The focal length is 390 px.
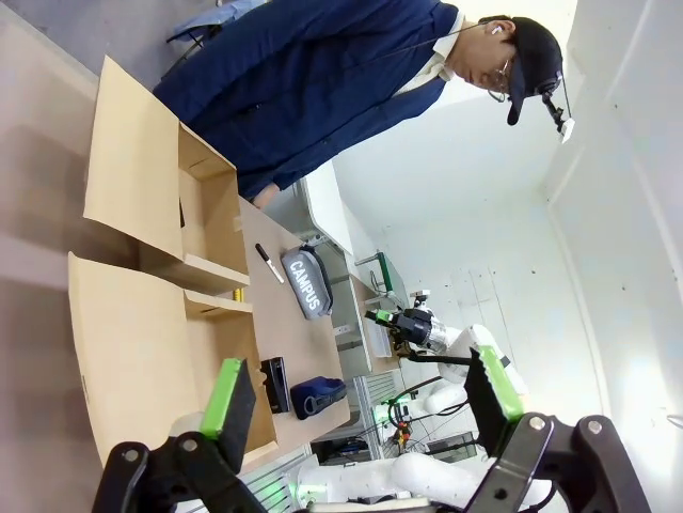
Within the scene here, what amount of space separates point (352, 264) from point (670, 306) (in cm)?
221.2

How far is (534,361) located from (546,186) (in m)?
1.782

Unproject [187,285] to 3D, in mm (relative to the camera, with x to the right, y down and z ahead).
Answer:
(-244, 37, 579)

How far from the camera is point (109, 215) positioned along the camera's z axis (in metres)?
0.349

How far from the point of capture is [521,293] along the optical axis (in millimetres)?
3456

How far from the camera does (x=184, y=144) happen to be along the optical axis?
0.620 meters

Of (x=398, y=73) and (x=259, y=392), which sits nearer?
(x=259, y=392)

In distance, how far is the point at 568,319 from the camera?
10.639 feet

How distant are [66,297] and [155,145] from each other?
0.767ft

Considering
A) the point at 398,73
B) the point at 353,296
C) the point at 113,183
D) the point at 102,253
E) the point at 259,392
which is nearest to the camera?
the point at 113,183

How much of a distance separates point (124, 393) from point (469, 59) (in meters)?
0.826

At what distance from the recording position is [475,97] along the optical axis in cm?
244.6

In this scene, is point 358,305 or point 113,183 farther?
point 358,305

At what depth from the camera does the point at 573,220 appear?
3.174m

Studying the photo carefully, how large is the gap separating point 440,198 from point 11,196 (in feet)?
11.496

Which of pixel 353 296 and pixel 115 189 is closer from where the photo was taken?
pixel 115 189

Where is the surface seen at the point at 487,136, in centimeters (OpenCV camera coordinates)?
(115.7, -100.0, 282.1)

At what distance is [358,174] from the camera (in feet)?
10.074

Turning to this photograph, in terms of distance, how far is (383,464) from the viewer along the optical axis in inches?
38.31

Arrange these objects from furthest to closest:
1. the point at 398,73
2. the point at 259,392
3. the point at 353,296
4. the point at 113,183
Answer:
1. the point at 353,296
2. the point at 398,73
3. the point at 259,392
4. the point at 113,183

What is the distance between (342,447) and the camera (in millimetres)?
2327

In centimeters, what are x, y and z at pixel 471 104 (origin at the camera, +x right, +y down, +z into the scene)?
(92.2, -112.3, 249.7)

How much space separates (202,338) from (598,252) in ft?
10.901
